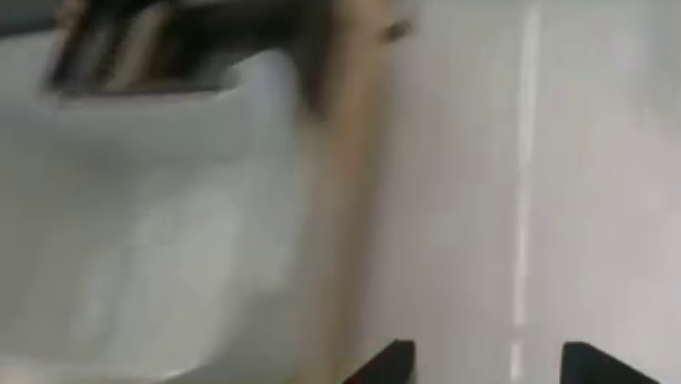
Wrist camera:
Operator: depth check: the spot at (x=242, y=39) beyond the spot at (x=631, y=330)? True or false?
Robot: True.
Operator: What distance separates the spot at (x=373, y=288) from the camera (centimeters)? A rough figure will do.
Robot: 35 cm.
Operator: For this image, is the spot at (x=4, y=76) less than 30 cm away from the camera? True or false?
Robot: False.
